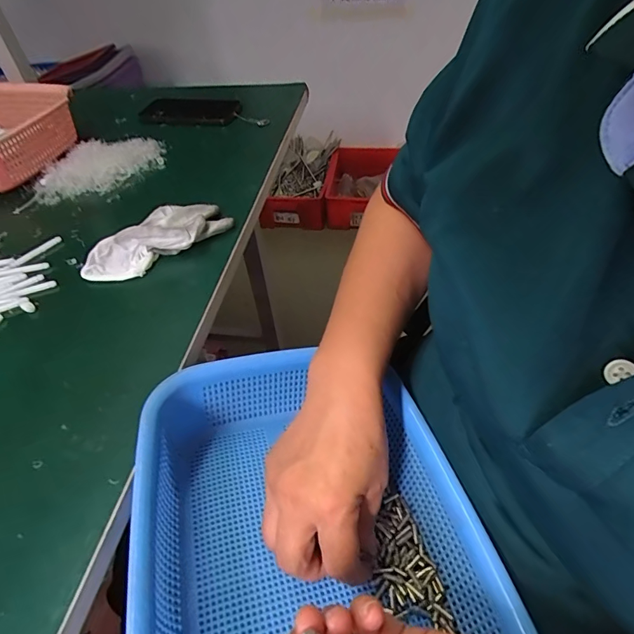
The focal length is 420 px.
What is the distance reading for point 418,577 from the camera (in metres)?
0.29

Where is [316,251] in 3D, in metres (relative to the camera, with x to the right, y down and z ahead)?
(-0.004, -0.254, 1.622)

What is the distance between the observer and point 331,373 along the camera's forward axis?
1.003 ft

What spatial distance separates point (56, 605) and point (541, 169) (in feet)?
1.14

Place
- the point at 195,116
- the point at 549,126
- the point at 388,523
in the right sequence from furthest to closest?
1. the point at 195,116
2. the point at 388,523
3. the point at 549,126

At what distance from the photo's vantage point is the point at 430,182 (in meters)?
0.24

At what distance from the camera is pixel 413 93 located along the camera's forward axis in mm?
1550

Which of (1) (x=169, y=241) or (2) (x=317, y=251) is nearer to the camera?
(1) (x=169, y=241)

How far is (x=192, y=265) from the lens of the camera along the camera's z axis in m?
0.44

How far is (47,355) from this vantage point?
0.37 meters

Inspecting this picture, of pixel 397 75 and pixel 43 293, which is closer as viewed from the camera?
pixel 43 293

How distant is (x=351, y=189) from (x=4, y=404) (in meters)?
1.60

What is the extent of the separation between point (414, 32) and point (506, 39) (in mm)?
1416

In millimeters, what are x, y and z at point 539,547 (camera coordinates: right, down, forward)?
(135, 140, 252)

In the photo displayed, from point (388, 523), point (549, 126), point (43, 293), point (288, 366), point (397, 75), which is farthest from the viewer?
point (397, 75)

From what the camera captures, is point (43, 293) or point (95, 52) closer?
point (43, 293)

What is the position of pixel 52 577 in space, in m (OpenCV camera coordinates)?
(-0.158, 0.156, 0.249)

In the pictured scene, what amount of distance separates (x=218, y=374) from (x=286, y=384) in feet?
0.21

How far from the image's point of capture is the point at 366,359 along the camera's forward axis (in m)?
0.30

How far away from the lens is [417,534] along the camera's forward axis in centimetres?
31.4

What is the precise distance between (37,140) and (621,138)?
2.120ft

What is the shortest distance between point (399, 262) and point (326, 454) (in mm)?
170

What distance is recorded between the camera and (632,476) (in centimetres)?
13.9
